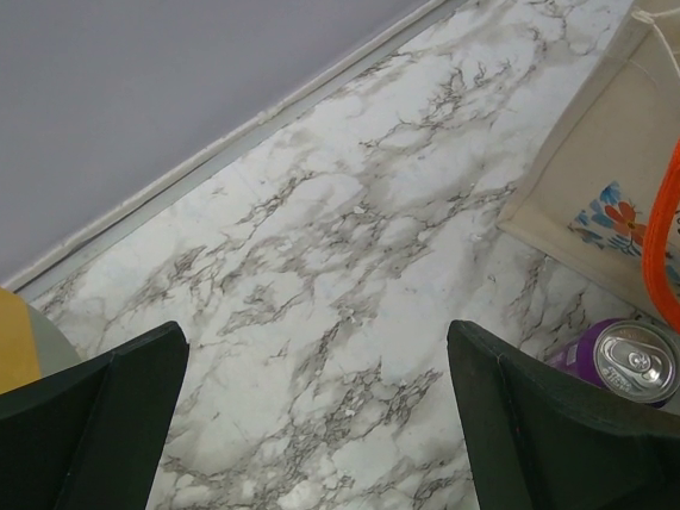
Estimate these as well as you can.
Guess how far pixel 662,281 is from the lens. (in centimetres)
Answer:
29.4 centimetres
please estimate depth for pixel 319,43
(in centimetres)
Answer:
54.9 centimetres
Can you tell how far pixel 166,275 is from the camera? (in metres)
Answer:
0.499 metres
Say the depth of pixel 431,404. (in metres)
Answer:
0.414 metres
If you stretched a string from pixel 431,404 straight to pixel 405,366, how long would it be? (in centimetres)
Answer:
4.1 centimetres
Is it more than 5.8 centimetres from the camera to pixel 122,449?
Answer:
yes
